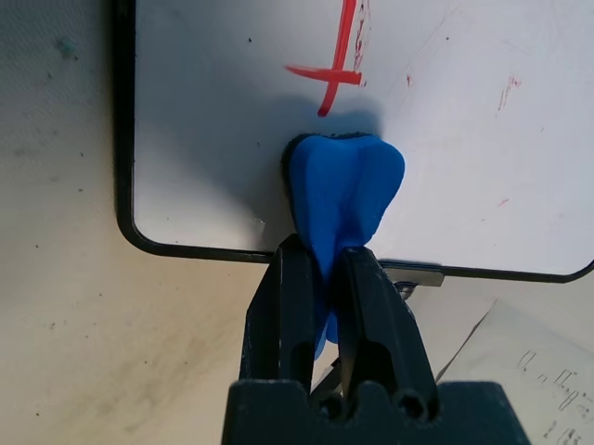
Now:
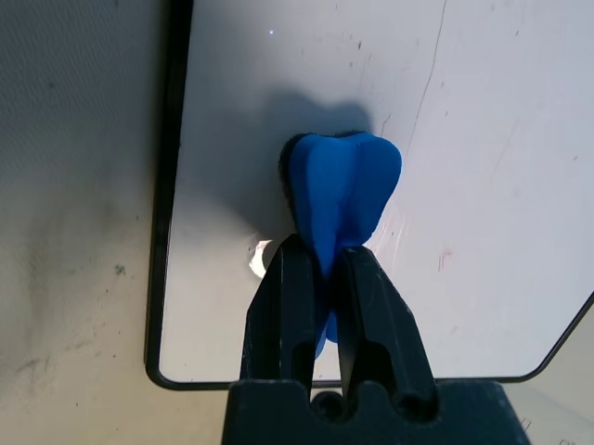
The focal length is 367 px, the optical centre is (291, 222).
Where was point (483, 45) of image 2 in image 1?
out of view
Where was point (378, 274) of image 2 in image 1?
on the gripper
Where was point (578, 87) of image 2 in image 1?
out of view
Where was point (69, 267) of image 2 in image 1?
out of view
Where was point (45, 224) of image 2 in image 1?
out of view
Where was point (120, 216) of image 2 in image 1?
out of view
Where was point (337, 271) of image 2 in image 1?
on the gripper
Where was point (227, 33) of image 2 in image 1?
out of view
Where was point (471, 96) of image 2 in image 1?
out of view
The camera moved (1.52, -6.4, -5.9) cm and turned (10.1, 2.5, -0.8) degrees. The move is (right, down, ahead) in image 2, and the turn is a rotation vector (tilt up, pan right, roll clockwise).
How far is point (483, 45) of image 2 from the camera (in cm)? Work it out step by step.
In image 1: out of view, so can't triangulate
Depth by eye: about 14.5 cm
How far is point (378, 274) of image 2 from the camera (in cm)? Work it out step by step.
In image 1: it moves with the camera, so can't triangulate
Depth by eye: about 10.1 cm
